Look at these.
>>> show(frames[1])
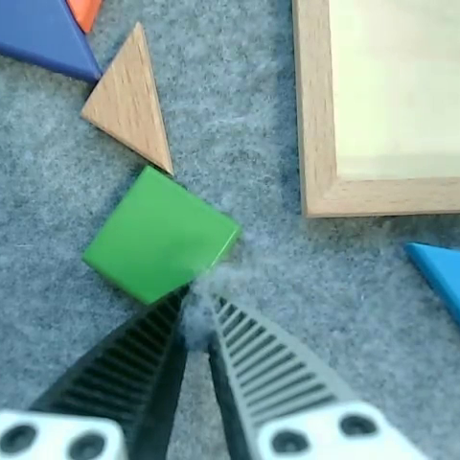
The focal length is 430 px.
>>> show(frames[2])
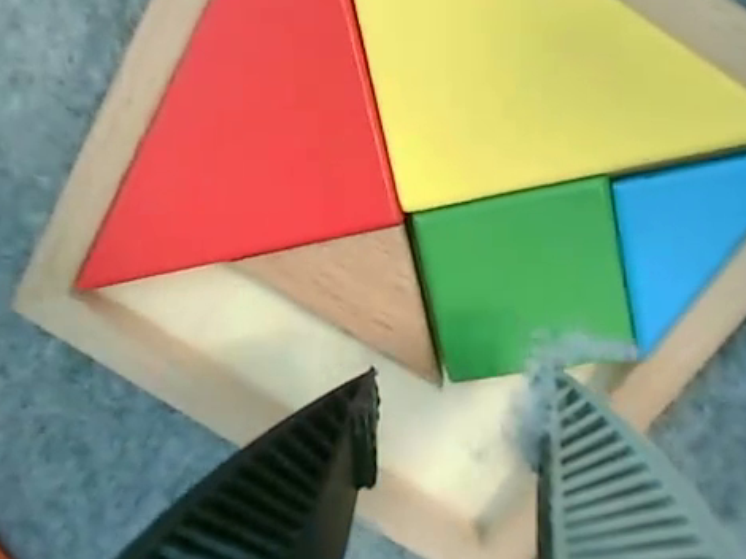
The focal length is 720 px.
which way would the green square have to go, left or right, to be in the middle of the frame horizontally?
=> left
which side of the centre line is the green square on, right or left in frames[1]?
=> left
